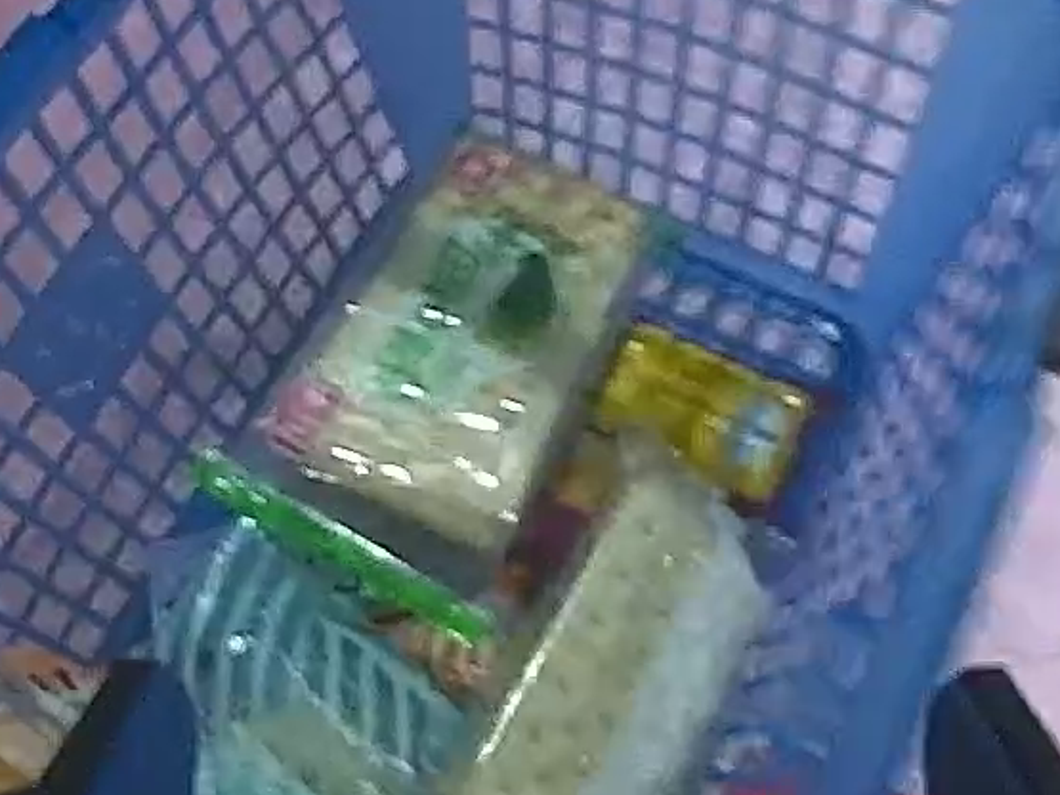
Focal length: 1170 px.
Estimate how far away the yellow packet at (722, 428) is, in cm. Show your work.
True size ≈ 4.8 cm
Endpoints: (605, 379), (792, 457)
Apparent size = sqrt((792 - 605)^2 + (457 - 379)^2) = 203 px
Distance = focal length * true size / apparent size = 1170 * 4.8 / 203 = 27.7 cm
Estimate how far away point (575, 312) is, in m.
0.271
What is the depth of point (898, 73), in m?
0.226
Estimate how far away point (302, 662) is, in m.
0.212
